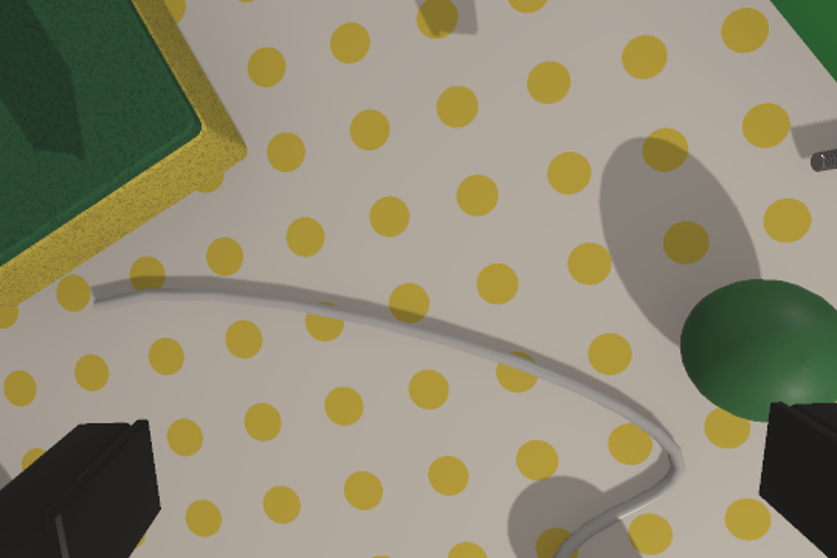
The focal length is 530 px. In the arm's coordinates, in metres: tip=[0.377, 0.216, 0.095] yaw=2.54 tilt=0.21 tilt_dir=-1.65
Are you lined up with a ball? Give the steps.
Ball: at (766, 347)
Where the gripper would land: (454, 364)
Error right in the image ≈ 0.078 m
Error up in the image ≈ 0.011 m
Image right, in the arm's axes = (cos(yaw), sin(yaw)) = (cos(2.54), sin(2.54)) = (-0.824, 0.566)
Image up, in the arm's axes = (-sin(yaw), cos(yaw)) = (-0.566, -0.824)
Move = error right × image right + error up × image up = 0.078 × (-0.824, 0.566) + 0.011 × (-0.566, -0.824) = (-0.070, 0.035) m
Goal = tip + move = (0.377, 0.216) + (-0.070, 0.035) = (0.307, 0.251) m
Distance to move = √((-0.070)² + 0.035²) = 0.078 m
Lined up (within 0.02 m)? 0.078 ≥ 0.02, so no
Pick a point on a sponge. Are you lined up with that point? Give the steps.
Sponge: at (39, 143)
Where the gripper would land: (454, 364)
Error right in the image ≈ -0.116 m
Error up in the image ≈ 0.073 m
Image right, in the arm's axes = (cos(yaw), sin(yaw)) = (cos(2.54), sin(2.54)) = (-0.824, 0.566)
Image up, in the arm's axes = (-sin(yaw), cos(yaw)) = (-0.566, -0.824)
Move = error right × image right + error up × image up = -0.116 × (-0.824, 0.566) + 0.073 × (-0.566, -0.824) = (0.054, -0.126) m
Goal = tip + move = (0.377, 0.216) + (0.054, -0.126) = (0.431, 0.090) m
Distance to move = √(0.054² + (-0.126)²) = 0.137 m
Lined up (within 0.02 m)? 0.137 ≥ 0.02, so no
